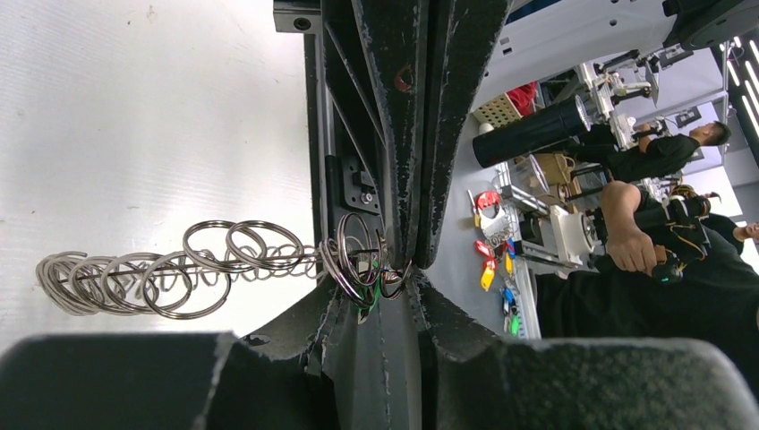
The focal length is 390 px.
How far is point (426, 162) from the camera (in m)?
0.103
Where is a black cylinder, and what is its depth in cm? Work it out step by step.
Pixel: (557, 123)
Endpoints: (475, 153), (586, 112)
Apparent size = √((586 - 475)² + (153 - 112)²) = 118 px
Real size ≈ 20.7 cm
Depth = focal length · real size / apparent size = 390 · 20.7 / 118 = 68.4 cm
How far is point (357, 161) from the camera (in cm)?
47.9
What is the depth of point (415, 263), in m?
0.120
